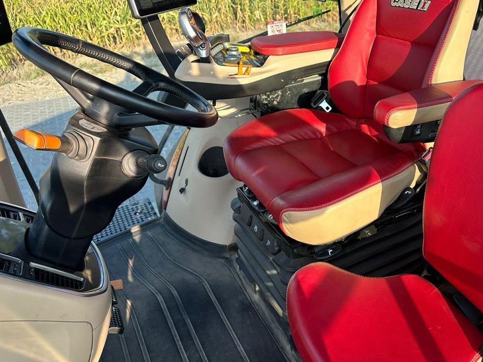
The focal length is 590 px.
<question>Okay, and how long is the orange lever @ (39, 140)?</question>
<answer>about 8.6 cm</answer>
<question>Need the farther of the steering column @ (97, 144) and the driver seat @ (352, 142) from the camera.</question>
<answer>the driver seat</answer>
